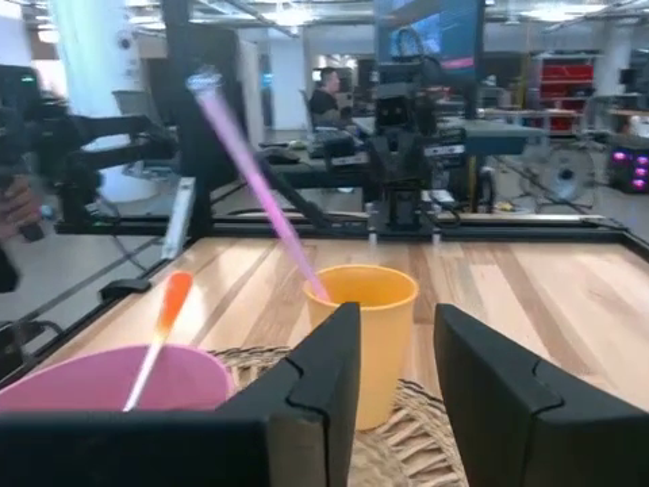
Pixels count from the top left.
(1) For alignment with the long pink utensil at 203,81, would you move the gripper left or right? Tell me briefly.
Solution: Hmm, left.
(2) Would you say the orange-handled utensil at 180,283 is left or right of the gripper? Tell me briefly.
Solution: Should be left.
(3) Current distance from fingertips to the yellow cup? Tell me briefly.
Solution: About 230 millimeters from the yellow cup.
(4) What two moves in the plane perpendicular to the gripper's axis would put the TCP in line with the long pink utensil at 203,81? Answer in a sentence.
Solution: The gripper should go 78 millimeters to the left and 56 millimeters up.
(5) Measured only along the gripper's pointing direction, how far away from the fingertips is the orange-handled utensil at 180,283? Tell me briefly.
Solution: 200 millimeters from the fingertips.
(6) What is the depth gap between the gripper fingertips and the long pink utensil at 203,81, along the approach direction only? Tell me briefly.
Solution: 105 millimeters or so.
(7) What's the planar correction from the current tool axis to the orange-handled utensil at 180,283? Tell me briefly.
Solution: Go 144 millimeters to the left and 84 millimeters down.
